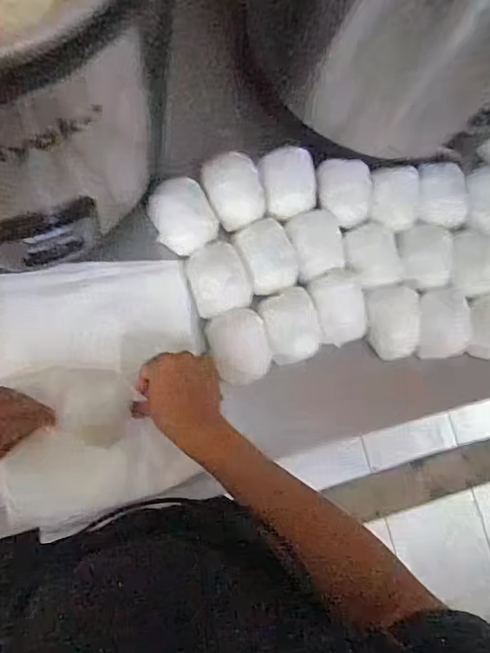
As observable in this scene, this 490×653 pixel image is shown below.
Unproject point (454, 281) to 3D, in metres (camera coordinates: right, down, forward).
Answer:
(0.272, -0.052, 0.694)

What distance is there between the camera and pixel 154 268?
0.64 metres

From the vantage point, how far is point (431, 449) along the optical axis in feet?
4.80

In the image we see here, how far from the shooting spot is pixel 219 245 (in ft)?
2.09

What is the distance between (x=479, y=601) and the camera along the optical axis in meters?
1.45

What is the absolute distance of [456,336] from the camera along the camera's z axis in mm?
683

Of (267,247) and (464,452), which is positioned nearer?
(267,247)

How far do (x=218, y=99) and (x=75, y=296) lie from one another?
11.43 inches

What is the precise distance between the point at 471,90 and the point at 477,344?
0.30m

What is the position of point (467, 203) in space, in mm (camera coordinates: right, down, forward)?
(293, -157, 726)

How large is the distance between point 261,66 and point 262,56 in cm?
1.0

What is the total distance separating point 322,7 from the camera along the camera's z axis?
1.925 ft

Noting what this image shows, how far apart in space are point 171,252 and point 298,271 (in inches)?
6.35

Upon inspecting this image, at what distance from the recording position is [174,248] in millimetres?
635

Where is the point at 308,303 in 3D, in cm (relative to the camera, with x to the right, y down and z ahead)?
(7.7, -2.4, 64.9)

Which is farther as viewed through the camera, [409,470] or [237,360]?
[409,470]

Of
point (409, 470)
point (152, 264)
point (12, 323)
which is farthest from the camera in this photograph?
point (409, 470)

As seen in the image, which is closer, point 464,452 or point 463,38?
point 463,38

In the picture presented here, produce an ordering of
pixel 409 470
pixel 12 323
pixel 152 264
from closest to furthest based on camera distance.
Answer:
1. pixel 12 323
2. pixel 152 264
3. pixel 409 470

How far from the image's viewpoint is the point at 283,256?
649mm

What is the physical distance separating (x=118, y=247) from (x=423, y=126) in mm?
413

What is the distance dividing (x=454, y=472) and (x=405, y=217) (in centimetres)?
104.2

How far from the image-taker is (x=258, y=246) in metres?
0.65
